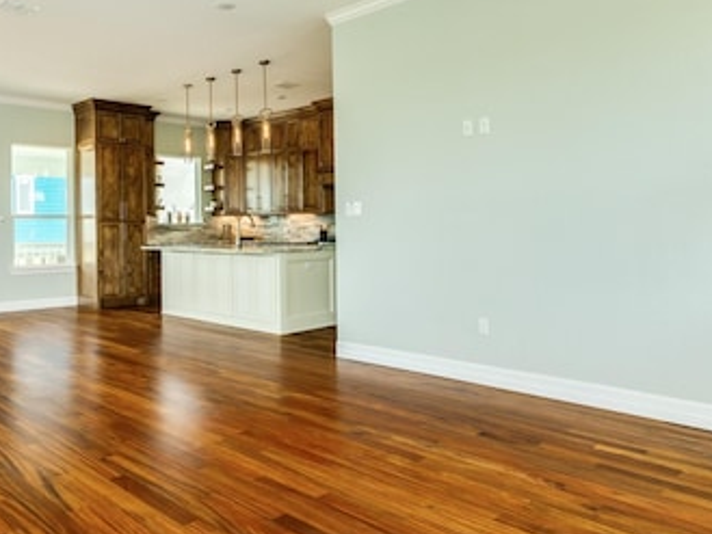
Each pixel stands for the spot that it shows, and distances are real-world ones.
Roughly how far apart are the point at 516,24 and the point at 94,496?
3731 millimetres

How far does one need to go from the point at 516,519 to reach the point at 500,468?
51cm

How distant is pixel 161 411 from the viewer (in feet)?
12.2

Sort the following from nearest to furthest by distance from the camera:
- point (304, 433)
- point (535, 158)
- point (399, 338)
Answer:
point (304, 433) → point (535, 158) → point (399, 338)

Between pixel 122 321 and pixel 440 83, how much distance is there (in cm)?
484

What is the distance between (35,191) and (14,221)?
1.78 feet

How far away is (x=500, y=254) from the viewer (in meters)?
4.34

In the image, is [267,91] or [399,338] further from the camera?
[267,91]

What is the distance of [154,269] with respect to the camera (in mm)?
8902

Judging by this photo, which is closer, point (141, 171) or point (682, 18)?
point (682, 18)

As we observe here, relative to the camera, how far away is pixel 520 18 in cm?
414

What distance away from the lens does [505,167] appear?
429 cm

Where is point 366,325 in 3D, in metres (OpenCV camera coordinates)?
(0.06, 0.46, 5.14)

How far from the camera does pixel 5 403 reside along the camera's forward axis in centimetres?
379

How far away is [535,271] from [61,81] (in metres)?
5.88

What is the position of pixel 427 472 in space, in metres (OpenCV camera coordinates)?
(0.30, 0.93, 2.97)

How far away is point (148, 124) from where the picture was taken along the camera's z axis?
8.71m

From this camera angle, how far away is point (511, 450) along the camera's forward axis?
10.8 feet

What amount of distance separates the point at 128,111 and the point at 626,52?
6.77 metres

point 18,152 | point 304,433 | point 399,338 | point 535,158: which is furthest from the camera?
point 18,152

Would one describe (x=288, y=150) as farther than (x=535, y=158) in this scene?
Yes

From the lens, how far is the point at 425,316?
15.6 ft

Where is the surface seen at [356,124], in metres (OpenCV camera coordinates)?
(-0.02, -1.19, 5.06)
